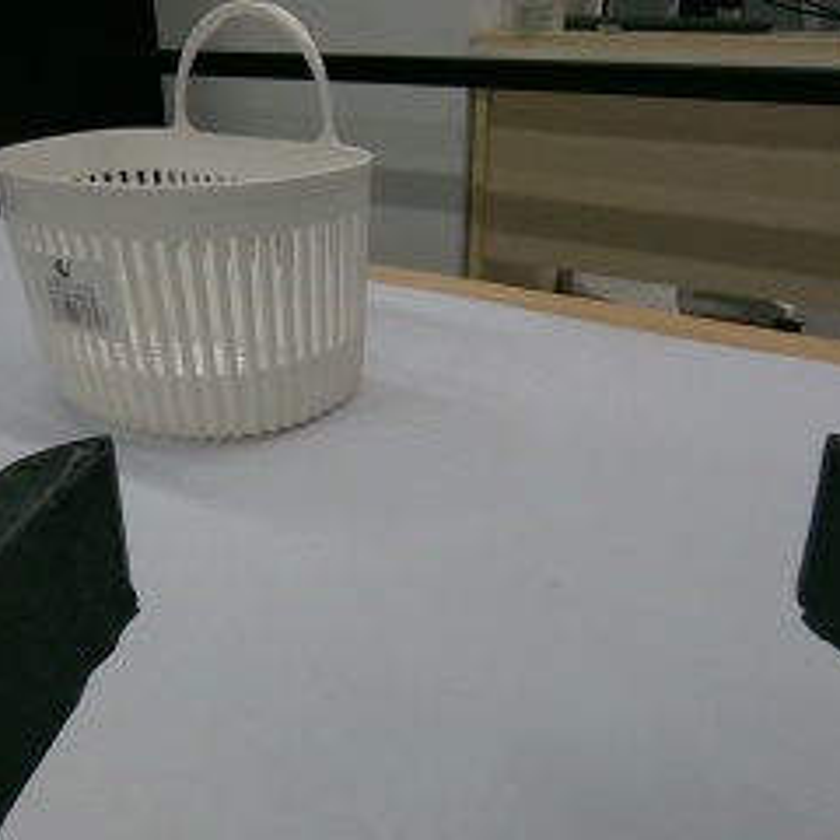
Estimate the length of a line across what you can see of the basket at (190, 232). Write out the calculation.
True span ≈ 14.7 cm
Edge pixels: (36, 327), (370, 160)
Apparent span = sqrt((370 - 36)^2 + (327 - 160)^2) = 373 px
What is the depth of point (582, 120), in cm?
134.7
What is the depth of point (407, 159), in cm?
151.3
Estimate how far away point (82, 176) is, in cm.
35.4
